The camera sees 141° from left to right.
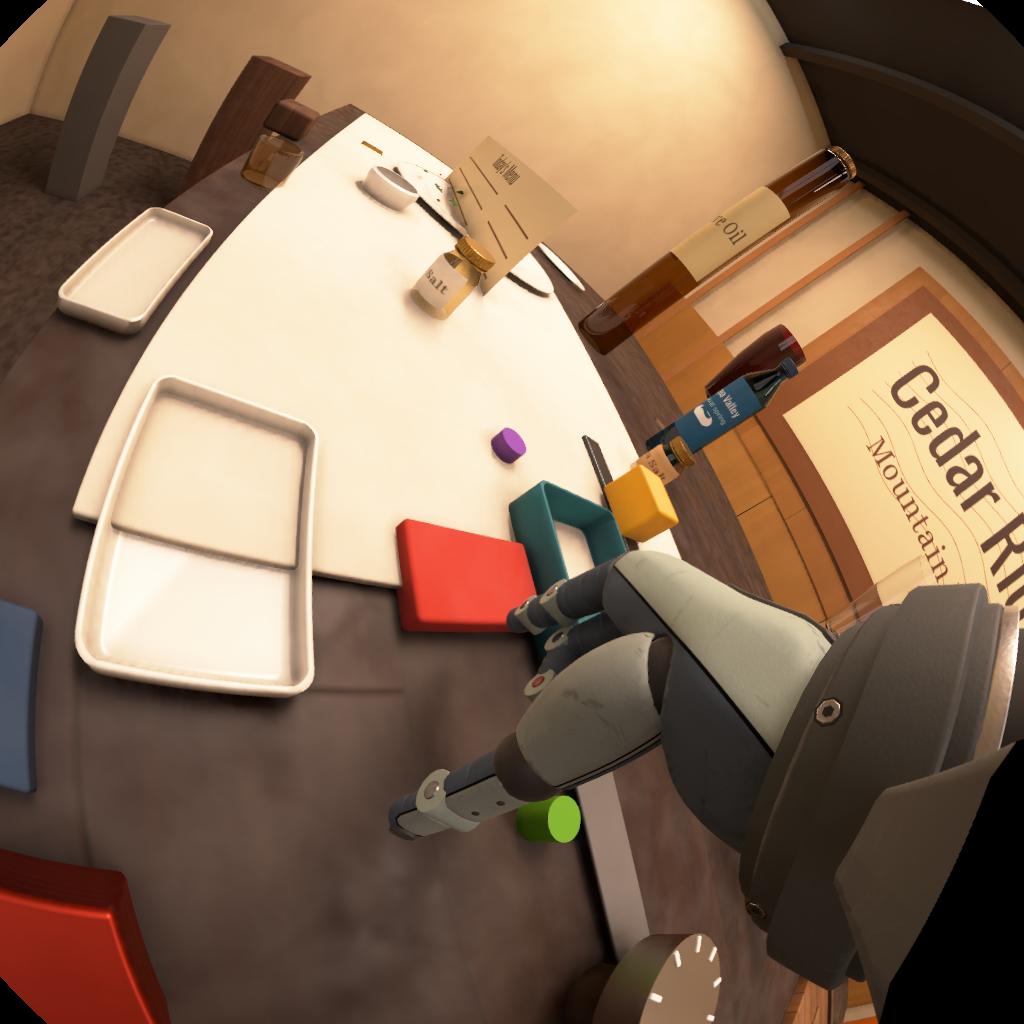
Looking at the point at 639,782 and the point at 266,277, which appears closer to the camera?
the point at 266,277

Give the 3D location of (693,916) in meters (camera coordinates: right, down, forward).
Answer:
(0.153, 0.342, 0.208)

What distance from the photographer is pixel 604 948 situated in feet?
0.490

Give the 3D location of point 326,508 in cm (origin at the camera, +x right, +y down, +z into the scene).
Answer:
(-8.8, -0.2, 18.5)

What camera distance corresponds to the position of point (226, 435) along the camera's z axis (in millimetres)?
159

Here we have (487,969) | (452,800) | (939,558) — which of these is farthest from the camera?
(939,558)

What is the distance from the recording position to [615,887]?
0.173 metres

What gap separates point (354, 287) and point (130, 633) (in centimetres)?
30.2

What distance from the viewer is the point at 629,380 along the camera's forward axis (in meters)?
0.993

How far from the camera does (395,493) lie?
0.224 metres

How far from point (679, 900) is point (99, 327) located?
54.1 centimetres

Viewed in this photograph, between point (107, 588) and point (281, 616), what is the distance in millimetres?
74

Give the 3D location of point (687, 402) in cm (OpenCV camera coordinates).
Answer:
(108.4, -67.7, 236.1)

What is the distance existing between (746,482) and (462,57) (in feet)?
8.860

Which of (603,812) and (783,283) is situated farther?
(783,283)

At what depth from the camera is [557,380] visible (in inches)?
20.85

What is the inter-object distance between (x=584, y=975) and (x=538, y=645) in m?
0.218

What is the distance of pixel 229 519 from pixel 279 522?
0.023 meters

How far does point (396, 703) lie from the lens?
16.9 centimetres

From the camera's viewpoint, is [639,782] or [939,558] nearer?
[639,782]

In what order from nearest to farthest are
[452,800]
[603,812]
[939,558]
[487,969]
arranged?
1. [452,800]
2. [487,969]
3. [603,812]
4. [939,558]

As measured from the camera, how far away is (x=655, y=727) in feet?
0.224

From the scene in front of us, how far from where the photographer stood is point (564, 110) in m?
1.489
